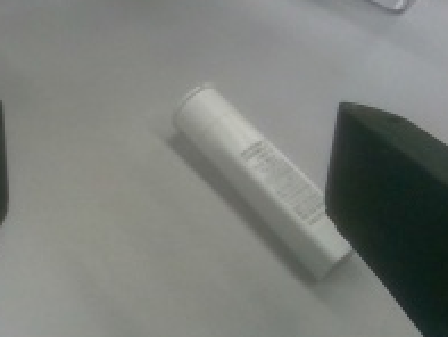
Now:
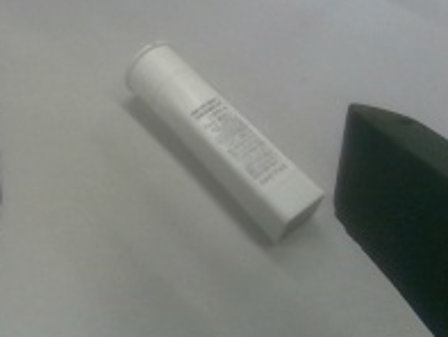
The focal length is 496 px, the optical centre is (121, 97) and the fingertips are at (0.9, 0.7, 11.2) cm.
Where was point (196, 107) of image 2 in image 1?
[244, 148]
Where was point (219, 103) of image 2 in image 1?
[265, 146]
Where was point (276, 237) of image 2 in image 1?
[320, 275]
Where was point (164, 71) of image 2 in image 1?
[213, 113]
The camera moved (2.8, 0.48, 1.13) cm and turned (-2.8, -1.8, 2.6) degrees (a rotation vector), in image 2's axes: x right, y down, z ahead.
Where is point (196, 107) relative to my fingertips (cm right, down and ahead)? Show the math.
Match in image 1: (244, 148)
Lens distortion: small
With the camera's turn undone = (244, 148) rotated by (2.8, 1.8, -2.6) degrees = (262, 118)
Shift in x = 262 - 196 = 66 px
Pixels from centre = 262 - 121 = 141 px
Depth = (focal length * move right - pixels from centre * move ahead) / shift = (496 * 2.8 - 141 * 1.13) / 66 = (1388.8 - 159.33) / 66 = 1229.47 / 66 = 18.6 cm
Right of the camera = (x - centre x) * depth / focal length = (196 - 121) * 18.6 / 496 = 2.8 cm
Down from the camera = (y - centre y) * depth / focal length = (107 - 97) * 18.6 / 496 = 0.4 cm
From the fingertips = (right, down, depth) - fingertips = (2.8, 0.4, 18.6) - (0.9, 0.7, 11.2) = (1.9, -0.3, 7.4) cm
Between the fingers? no
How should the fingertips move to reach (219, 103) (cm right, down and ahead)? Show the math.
Match in image 1: (265, 146)
Lens distortion: small
With the camera's turn undone = (265, 146) rotated by (2.8, 1.8, -2.6) degrees = (283, 115)
Shift in x = 283 - 219 = 64 px
Pixels from centre = 283 - 121 = 162 px
Depth = (focal length * move right - pixels from centre * move ahead) / shift = (496 * 2.8 - 162 * 1.13) / 64 = (1388.8 - 183.06) / 64 = 1205.74 / 64 = 18.8 cm
Right of the camera = (x - centre x) * depth / focal length = (219 - 121) * 18.8 / 496 = 3.7 cm
Down from the camera = (y - centre y) * depth / focal length = (103 - 97) * 18.8 / 496 = 0.2 cm
From the fingertips = (right, down, depth) - fingertips = (3.7, 0.2, 18.8) - (0.9, 0.7, 11.2) = (2.8, -0.5, 7.6) cm
Between the fingers? no
